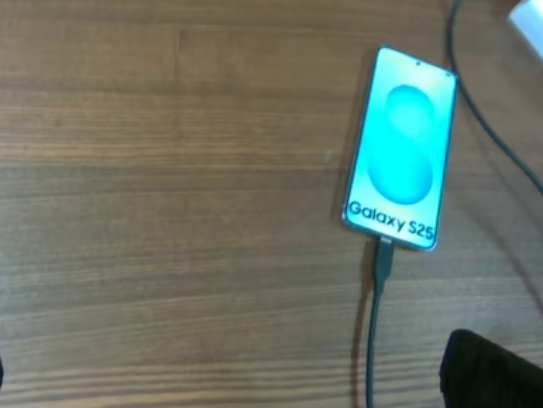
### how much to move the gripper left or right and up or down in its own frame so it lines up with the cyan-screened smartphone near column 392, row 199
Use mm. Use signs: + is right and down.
+115, +72

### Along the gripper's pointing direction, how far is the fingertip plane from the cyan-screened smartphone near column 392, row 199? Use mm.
212

